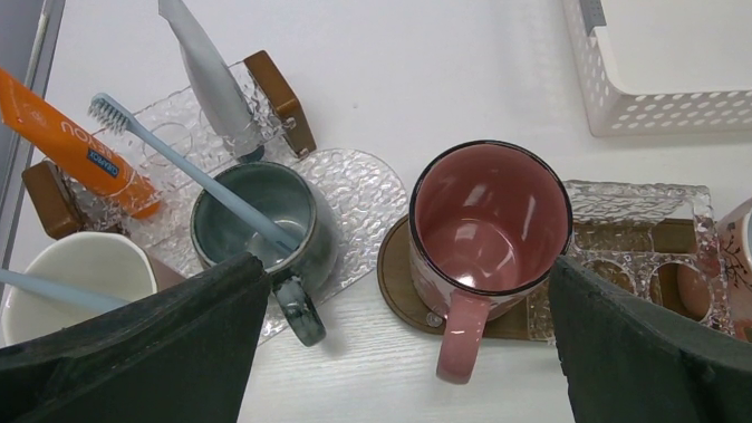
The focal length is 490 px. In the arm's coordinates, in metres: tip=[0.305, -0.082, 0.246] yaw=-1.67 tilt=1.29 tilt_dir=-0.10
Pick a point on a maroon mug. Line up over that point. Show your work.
Maroon mug: pixel (491, 205)
Going straight down, the gripper lands at: (411, 350)
Gap right in the image ≈ 0.054 m
Gap up in the image ≈ 0.088 m
Image right, in the arm's axes = (cos(yaw), sin(yaw)) = (cos(-1.67), sin(-1.67)) = (-0.099, -0.995)
Image up, in the arm's axes = (-sin(yaw), cos(yaw)) = (0.995, -0.099)
Move = gap right × image right + gap up × image up = 0.054 × (-0.099, -0.995) + 0.088 × (0.995, -0.099) = (0.082, -0.062) m
Target = tip + move = (0.305, -0.082) + (0.082, -0.062) = (0.387, -0.144) m
Distance to move = √(0.082² + (-0.062)²) = 0.103 m
Lined up before moving (within 0.02 m)? 0.103 ≥ 0.02, so no
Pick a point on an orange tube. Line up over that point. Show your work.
Orange tube: pixel (93, 164)
Going straight down, the gripper lands at: (411, 350)
Gap right in the image ≈ -0.207 m
Gap up in the image ≈ 0.102 m
Image right, in the arm's axes = (cos(yaw), sin(yaw)) = (cos(-1.67), sin(-1.67)) = (-0.099, -0.995)
Image up, in the arm's axes = (-sin(yaw), cos(yaw)) = (0.995, -0.099)
Move = gap right × image right + gap up × image up = -0.207 × (-0.099, -0.995) + 0.102 × (0.995, -0.099) = (0.122, 0.196) m
Target = tip + move = (0.305, -0.082) + (0.122, 0.196) = (0.427, 0.114) m
Distance to move = √(0.122² + 0.196²) = 0.231 m
Lined up before moving (within 0.02 m)? 0.231 ≥ 0.02, so no
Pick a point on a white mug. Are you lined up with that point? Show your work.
White mug: pixel (96, 261)
Going straight down, the gripper lands at: (411, 350)
Gap right in the image ≈ -0.190 m
Gap up in the image ≈ 0.037 m
Image right, in the arm's axes = (cos(yaw), sin(yaw)) = (cos(-1.67), sin(-1.67)) = (-0.099, -0.995)
Image up, in the arm's axes = (-sin(yaw), cos(yaw)) = (0.995, -0.099)
Move = gap right × image right + gap up × image up = -0.190 × (-0.099, -0.995) + 0.037 × (0.995, -0.099) = (0.056, 0.185) m
Target = tip + move = (0.305, -0.082) + (0.056, 0.185) = (0.361, 0.103) m
Distance to move = √(0.056² + 0.185²) = 0.193 m
Lined up (within 0.02 m)? 0.193 ≥ 0.02, so no
